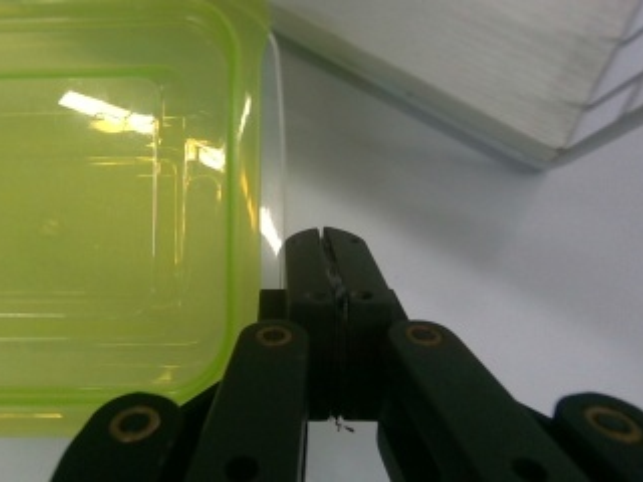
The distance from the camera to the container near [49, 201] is 0.138 metres.
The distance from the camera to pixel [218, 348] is 0.132 metres.
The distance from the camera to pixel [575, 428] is 0.059 metres.
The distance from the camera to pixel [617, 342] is 0.149 metres.
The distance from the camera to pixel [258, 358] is 0.067 metres.
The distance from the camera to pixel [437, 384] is 0.062 metres.
